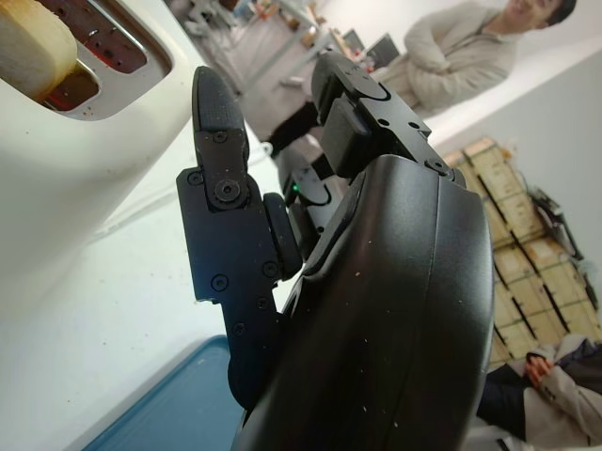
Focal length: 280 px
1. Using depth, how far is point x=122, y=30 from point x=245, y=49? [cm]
268.0 cm.
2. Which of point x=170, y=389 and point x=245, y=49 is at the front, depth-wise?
Point x=170, y=389.
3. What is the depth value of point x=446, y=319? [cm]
5.6 cm.
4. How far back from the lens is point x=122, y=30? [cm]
13.1 cm.
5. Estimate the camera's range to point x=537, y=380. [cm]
110.6 cm.
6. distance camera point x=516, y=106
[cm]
244.2 cm.
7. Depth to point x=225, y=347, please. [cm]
26.3 cm.
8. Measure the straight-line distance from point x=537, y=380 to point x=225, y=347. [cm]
144.7 cm.
